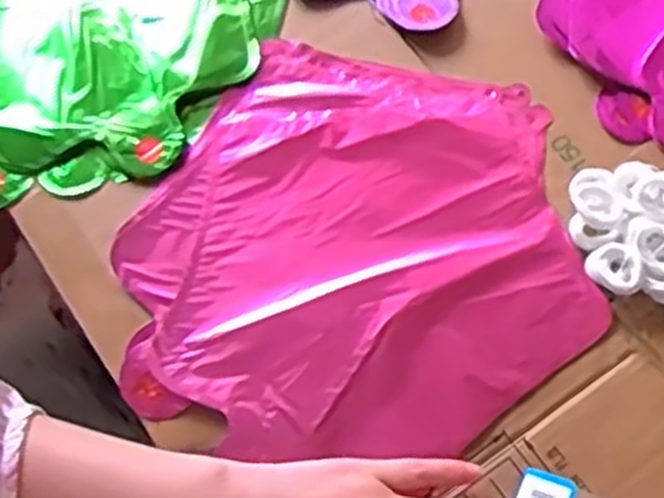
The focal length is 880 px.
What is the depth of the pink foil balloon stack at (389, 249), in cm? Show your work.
Edges: (109, 256), (582, 259)
Physical span: about 26.1 cm
Span in pixels = sqrt((582 - 109)^2 + (259 - 256)^2) = 473 px
Depth = focal length * physical span / span in pixels = 880 * 26.1 / 473 = 48.6 cm
